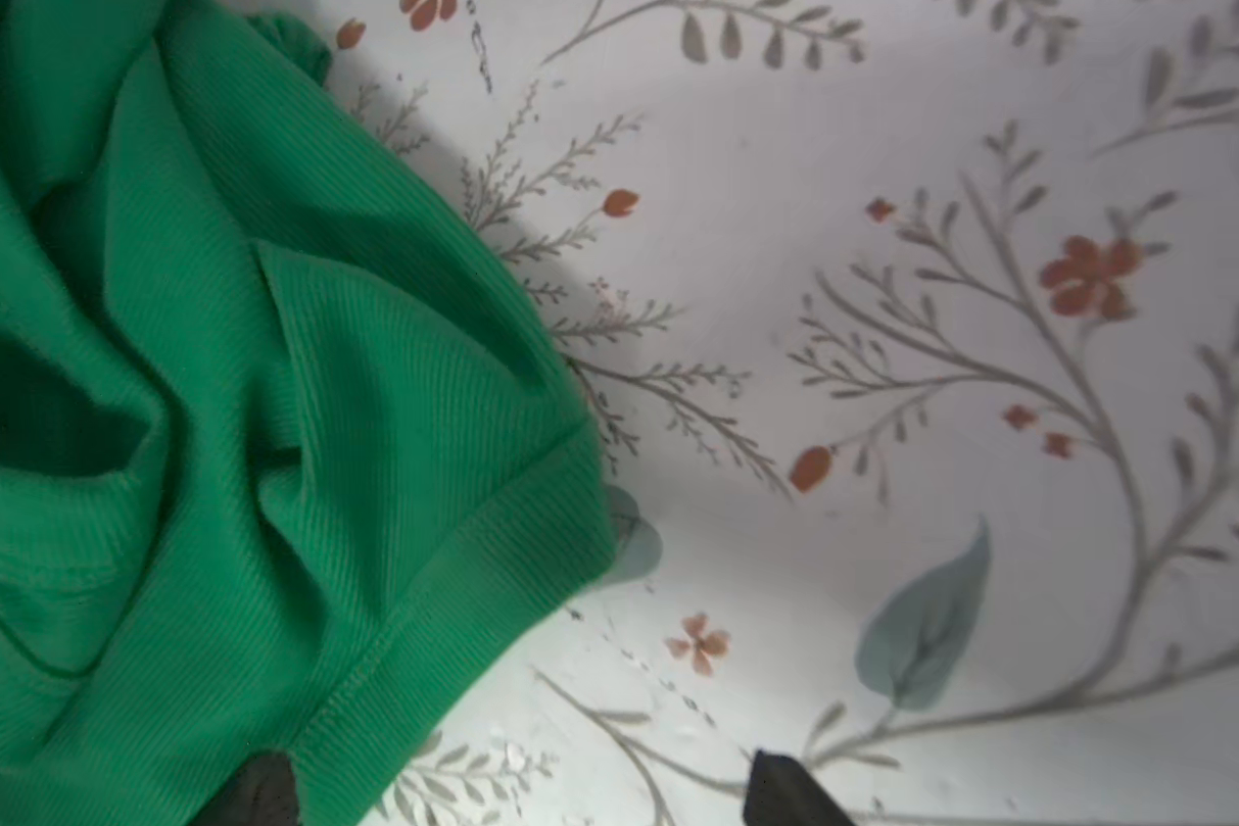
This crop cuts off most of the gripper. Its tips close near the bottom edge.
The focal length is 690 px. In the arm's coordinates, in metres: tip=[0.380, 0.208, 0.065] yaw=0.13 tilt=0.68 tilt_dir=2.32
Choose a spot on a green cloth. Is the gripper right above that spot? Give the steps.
Green cloth: pixel (205, 388)
Spot straight below the gripper: (620, 686)
Gap right in the image ≈ -0.073 m
Gap up in the image ≈ 0.057 m
Image right, in the arm's axes = (cos(yaw), sin(yaw)) = (cos(0.13), sin(0.13)) = (0.992, 0.130)
Image up, in the arm's axes = (-sin(yaw), cos(yaw)) = (-0.130, 0.992)
Move = gap right × image right + gap up × image up = -0.073 × (0.992, 0.130) + 0.057 × (-0.130, 0.992) = (-0.080, 0.047) m
New position = tip + move = (0.380, 0.208) + (-0.080, 0.047) = (0.300, 0.255) m
Distance to move = √((-0.080)² + 0.047²) = 0.093 m
Lined up (within 0.02 m)? 0.093 ≥ 0.02, so no
